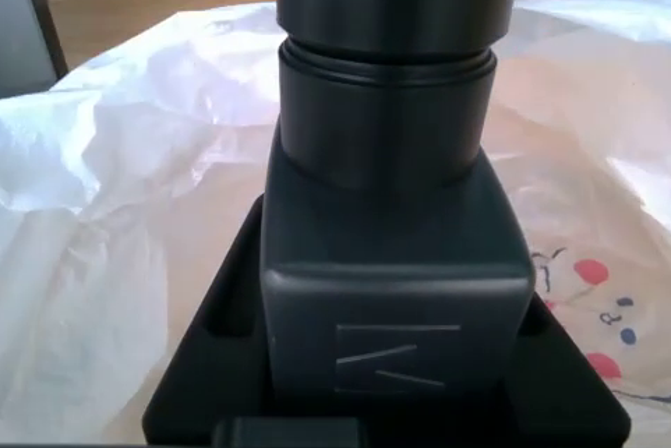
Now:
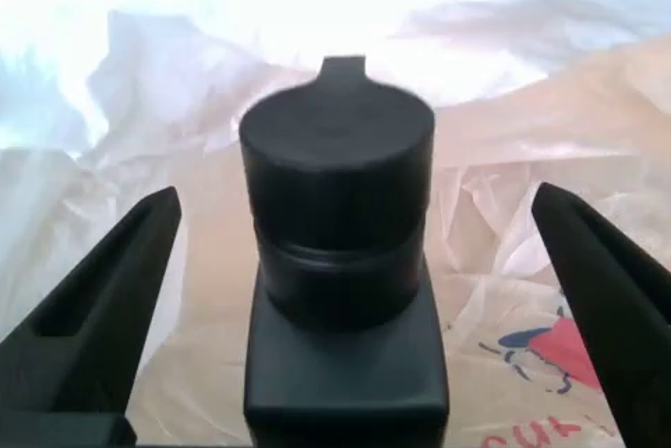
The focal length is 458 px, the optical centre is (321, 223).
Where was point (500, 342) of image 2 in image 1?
hidden
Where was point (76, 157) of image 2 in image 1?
[77, 212]
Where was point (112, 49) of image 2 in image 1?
[97, 130]
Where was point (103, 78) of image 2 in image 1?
[93, 152]
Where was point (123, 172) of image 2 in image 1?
[111, 220]
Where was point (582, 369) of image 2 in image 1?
hidden
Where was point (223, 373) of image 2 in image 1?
hidden
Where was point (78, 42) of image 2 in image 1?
[73, 129]
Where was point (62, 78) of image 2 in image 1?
[63, 156]
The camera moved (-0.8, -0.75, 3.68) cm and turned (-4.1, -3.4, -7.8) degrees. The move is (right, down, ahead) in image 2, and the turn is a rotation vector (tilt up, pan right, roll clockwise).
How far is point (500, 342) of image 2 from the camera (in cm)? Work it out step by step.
Match in image 1: hidden, so can't triangulate
Depth by eye ≈ 19.3 cm
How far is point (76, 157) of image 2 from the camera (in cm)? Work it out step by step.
Match in image 1: (77, 212)
Lens distortion: small
Corrected for the turn = (77, 212) rotated by (4.1, 3.4, 7.8) degrees = (115, 149)
Parallax in x = 115 − 76 = 39 px
Pixels from centre = 115 − 321 = -206 px
Depth = (focal length × move right − pixels from centre × move ahead) ÷ parallax = (458 × (-0.8) − (-206) × 3.68) ÷ 39 = (-366.4 − (-758.08)) ÷ 39 = 391.68 ÷ 39 = 10.0 cm
